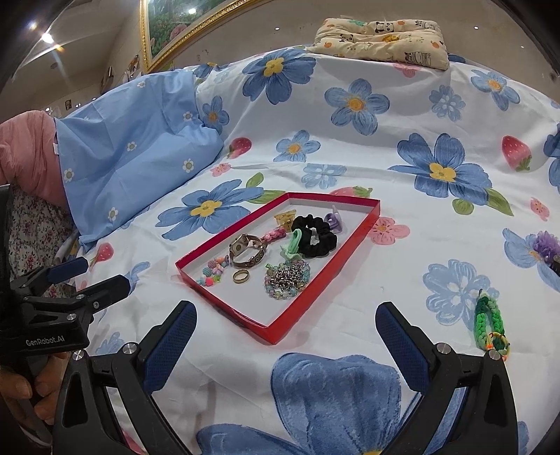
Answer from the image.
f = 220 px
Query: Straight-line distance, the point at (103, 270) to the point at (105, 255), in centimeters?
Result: 7.0 centimeters.
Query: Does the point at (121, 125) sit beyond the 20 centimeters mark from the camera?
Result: Yes.
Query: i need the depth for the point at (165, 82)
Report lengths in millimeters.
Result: 689 millimeters.
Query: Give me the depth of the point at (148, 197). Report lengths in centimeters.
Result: 59.4 centimeters.
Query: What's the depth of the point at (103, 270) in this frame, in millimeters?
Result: 343 millimeters.
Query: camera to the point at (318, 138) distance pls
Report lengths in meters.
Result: 0.585 meters.
